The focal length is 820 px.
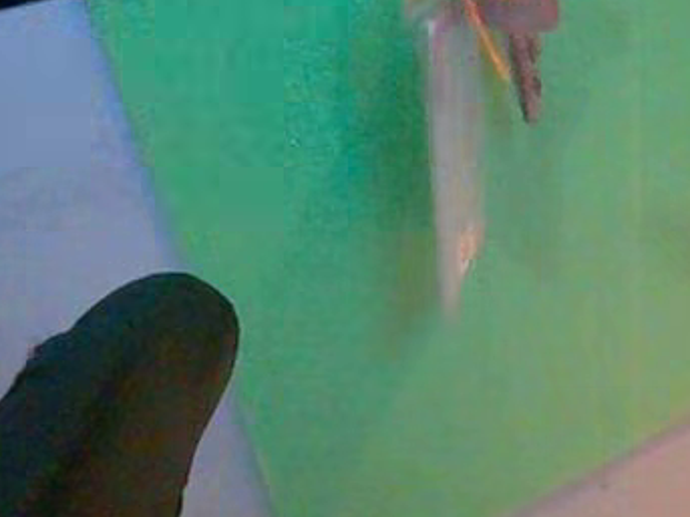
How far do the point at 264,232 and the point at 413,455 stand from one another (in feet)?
0.384

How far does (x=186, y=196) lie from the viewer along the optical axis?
0.756ft

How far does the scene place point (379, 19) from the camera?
228 mm

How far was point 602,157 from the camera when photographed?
0.281 metres

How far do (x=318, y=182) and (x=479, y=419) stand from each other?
0.418 feet

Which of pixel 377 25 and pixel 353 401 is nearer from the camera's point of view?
pixel 377 25

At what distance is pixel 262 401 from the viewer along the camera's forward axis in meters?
0.270

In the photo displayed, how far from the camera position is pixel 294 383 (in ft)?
0.892

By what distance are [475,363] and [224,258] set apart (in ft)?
0.356

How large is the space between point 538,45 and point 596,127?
5.3 cm

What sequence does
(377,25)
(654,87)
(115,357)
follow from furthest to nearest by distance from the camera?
(654,87) → (377,25) → (115,357)

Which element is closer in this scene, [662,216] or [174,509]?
[174,509]

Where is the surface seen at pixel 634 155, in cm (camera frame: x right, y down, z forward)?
(10.4, -3.7, 28.7)

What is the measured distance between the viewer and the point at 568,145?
0.272 metres

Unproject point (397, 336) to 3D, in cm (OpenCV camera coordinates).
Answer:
(1.8, 2.7, 27.9)

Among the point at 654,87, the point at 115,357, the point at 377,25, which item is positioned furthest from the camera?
the point at 654,87

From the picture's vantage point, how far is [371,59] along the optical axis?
232 mm

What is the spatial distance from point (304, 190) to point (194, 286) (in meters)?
0.149

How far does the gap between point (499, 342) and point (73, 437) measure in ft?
0.815

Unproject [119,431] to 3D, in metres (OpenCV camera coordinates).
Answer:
(-0.019, 0.015, 0.072)

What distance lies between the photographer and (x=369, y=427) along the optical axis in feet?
0.965

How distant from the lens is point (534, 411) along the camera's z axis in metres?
0.326

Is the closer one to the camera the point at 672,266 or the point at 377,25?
the point at 377,25
